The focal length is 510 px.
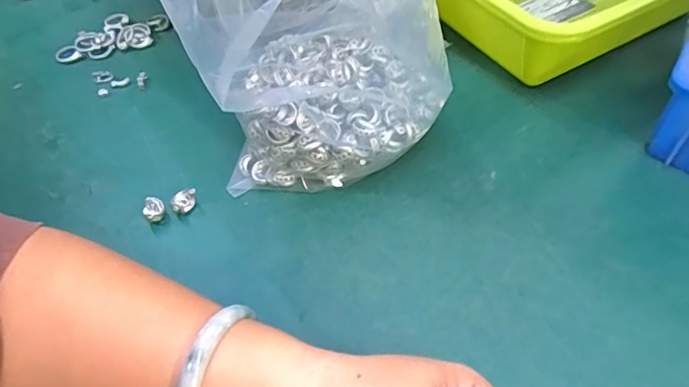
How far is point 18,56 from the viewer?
1.558ft

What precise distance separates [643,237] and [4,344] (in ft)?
1.211

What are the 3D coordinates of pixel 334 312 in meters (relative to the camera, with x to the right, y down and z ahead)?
(-0.006, 0.073, 0.313)

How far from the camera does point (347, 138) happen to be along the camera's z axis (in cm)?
32.7

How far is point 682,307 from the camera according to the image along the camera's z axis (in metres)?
0.308

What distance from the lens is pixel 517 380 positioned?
0.935 ft

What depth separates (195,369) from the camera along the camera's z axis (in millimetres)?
223

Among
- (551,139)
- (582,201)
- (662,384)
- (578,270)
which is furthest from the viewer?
(551,139)

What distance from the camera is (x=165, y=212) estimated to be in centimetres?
35.7

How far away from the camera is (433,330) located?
30.3cm

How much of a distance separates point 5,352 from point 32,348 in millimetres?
12

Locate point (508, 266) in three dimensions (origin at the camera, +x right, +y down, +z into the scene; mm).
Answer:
(105, 47, 329)

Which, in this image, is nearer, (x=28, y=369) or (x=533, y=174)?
(x=28, y=369)

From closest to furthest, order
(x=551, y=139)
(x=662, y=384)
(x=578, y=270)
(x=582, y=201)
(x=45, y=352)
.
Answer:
(x=45, y=352)
(x=662, y=384)
(x=578, y=270)
(x=582, y=201)
(x=551, y=139)

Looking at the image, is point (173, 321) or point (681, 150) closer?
point (173, 321)

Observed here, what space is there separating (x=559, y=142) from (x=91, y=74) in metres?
0.400

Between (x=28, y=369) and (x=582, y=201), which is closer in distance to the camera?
(x=28, y=369)

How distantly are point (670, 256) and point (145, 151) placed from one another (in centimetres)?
37.7

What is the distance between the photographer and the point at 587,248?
0.335m

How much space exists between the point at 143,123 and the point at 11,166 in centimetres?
10.1

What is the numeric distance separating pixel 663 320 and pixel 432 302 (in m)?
0.135

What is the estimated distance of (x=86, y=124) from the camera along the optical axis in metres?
0.419

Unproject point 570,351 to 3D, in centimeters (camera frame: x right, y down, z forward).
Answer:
(12.9, 9.1, 29.4)
